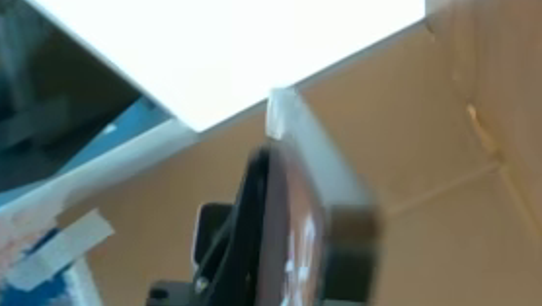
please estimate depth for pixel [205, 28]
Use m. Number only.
0.685
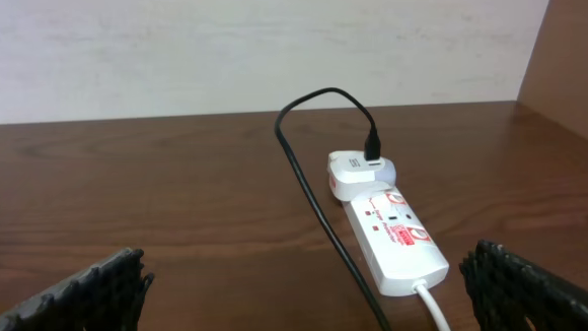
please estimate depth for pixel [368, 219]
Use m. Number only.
0.328
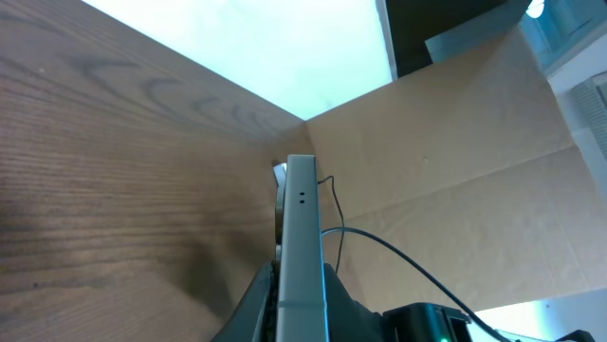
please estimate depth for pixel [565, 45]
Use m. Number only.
1.687
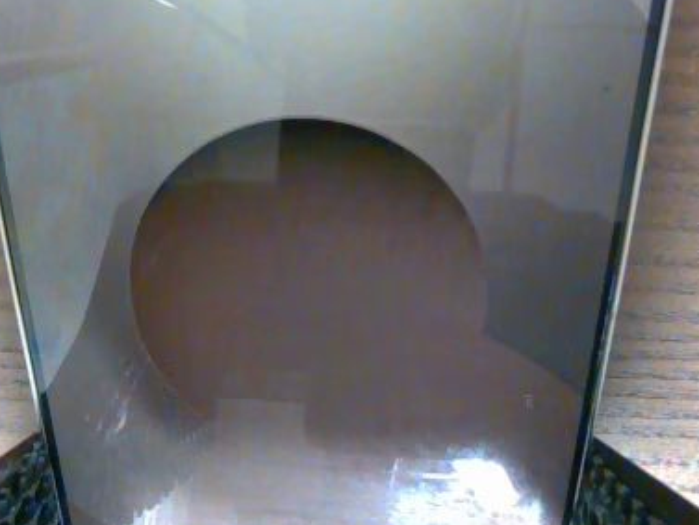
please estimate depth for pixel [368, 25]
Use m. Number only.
0.070
